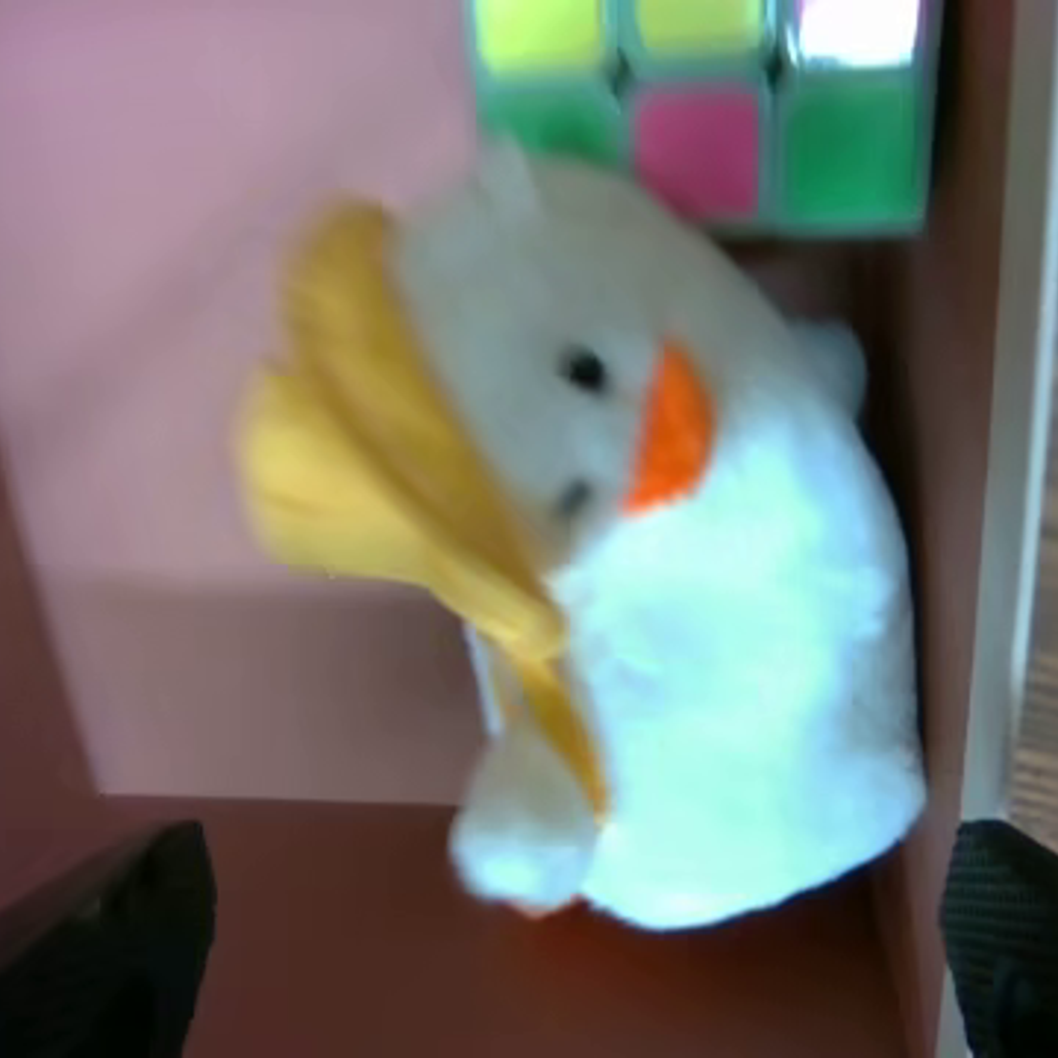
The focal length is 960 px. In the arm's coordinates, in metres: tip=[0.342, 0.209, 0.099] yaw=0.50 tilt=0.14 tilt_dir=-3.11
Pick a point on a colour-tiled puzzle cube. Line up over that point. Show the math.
Colour-tiled puzzle cube: at (750, 101)
Where the gripper would land: (597, 678)
Error right in the image: about 0.016 m
Error up in the image: about 0.073 m
Image right, in the arm's axes = (cos(yaw), sin(yaw)) = (cos(0.50), sin(0.50)) = (0.878, 0.479)
Image up, in the arm's axes = (-sin(yaw), cos(yaw)) = (-0.479, 0.878)
Move = error right * image right + error up * image up = 0.016 * (0.878, 0.479) + 0.073 * (-0.479, 0.878) = (-0.021, 0.072) m
Goal = tip + move = (0.342, 0.209) + (-0.021, 0.072) = (0.321, 0.281) m
Distance to move = sqrt((-0.021)^2 + 0.072^2) = 0.075 m
Already lined up (within 0.02 m)? 0.075 >= 0.02, so no
